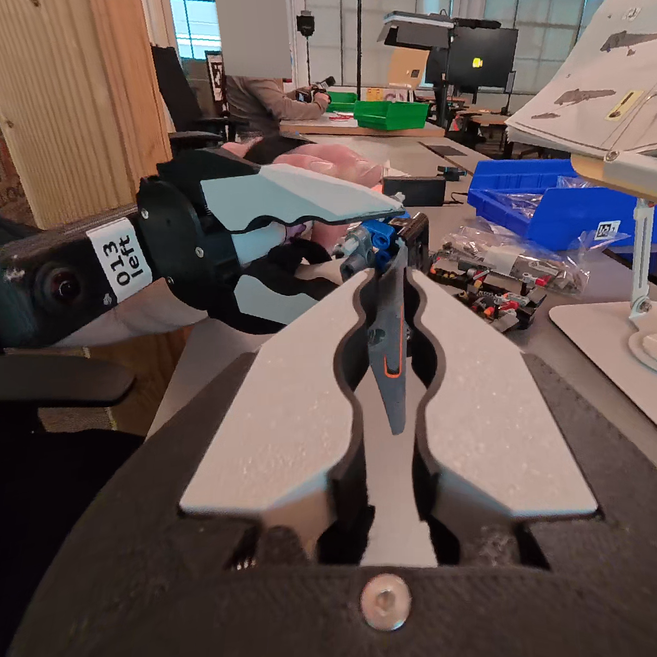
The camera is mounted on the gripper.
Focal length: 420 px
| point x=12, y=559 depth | 37.3 cm |
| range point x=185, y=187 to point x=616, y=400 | 35.7 cm |
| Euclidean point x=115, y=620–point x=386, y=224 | 14.2 cm |
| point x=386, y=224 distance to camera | 16.5 cm |
